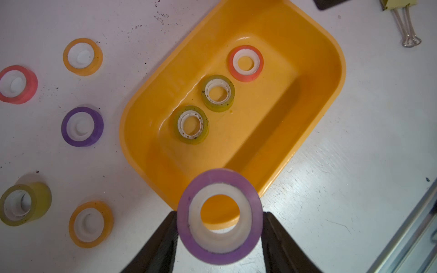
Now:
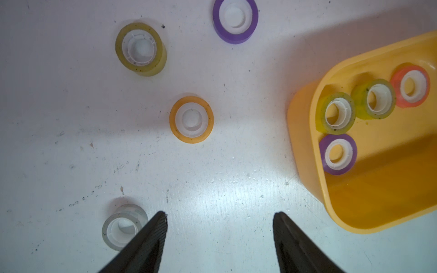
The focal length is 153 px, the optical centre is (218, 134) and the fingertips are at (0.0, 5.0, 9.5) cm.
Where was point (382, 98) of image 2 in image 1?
[224, 86]
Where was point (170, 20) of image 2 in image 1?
[40, 163]
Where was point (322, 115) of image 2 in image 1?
[178, 136]
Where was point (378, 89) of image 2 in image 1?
[215, 84]
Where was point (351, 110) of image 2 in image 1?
[201, 114]
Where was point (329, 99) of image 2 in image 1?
[175, 119]
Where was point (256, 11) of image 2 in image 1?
[95, 113]
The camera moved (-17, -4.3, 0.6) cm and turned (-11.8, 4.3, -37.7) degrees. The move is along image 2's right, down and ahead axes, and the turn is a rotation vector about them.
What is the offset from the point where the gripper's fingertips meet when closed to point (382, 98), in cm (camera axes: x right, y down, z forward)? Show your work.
Same point in image 1: (224, 86)
Lens distortion: small
Without the rotation = (224, 86) rotated by (11.8, -4.3, 37.7) degrees = (254, 63)
Parallax in x = 254 − 382 = -128 px
Pixels from centre = 254 − 218 = 36 px
Depth = (focal length × move right − pixels from centre × move ahead) ÷ parallax = (153 × (-17) − 36 × 0.6) ÷ (-128) = (-2601 − 21.6) ÷ (-128) = -2622.6 ÷ (-128) = 20.5 cm
Right of the camera ≈ 22.1 cm
Down from the camera ≈ -4.5 cm
From the fingertips = (right, down, depth) − fingertips = (22.1, -4.5, 20.5) − (0.0, 5.0, 9.5) = (22.1, -9.5, 11.0) cm
Is that point where the fingertips would close? no
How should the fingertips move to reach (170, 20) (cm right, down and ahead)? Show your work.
Same point in image 1: (40, 163)
Lens distortion: small
Without the rotation = (40, 163) rotated by (11.8, -4.3, 37.7) degrees = (32, -3)
Parallax in x = 32 − 170 = -138 px
Pixels from centre = 32 − 218 = -186 px
Depth = (focal length × move right − pixels from centre × move ahead) ÷ parallax = (153 × (-17) − (-186) × 0.6) ÷ (-138) = (-2601 − (-111.6)) ÷ (-138) = -2489.4 ÷ (-138) = 18.0 cm
Right of the camera ≈ -5.6 cm
Down from the camera ≈ -12.6 cm
From the fingertips = (right, down, depth) − fingertips = (-5.6, -12.6, 18.0) − (0.0, 5.0, 9.5) = (-5.6, -17.6, 8.5) cm
Is that point where the fingertips would close? no
